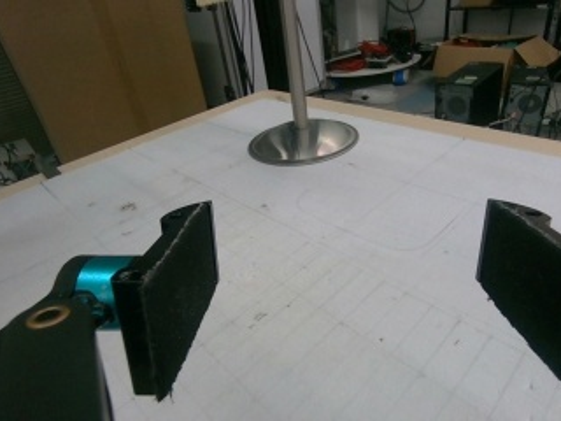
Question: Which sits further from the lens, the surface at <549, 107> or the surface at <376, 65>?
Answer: the surface at <376, 65>

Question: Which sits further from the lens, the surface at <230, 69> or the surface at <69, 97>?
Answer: the surface at <230, 69>

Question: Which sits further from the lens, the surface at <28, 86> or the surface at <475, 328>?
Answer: the surface at <28, 86>

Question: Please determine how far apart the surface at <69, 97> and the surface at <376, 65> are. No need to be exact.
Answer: 2.1 m

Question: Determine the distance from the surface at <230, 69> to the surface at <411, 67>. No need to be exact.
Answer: 1.6 m

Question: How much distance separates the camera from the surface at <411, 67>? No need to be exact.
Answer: 3.1 m

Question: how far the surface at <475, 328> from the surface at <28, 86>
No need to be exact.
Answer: 2.0 m

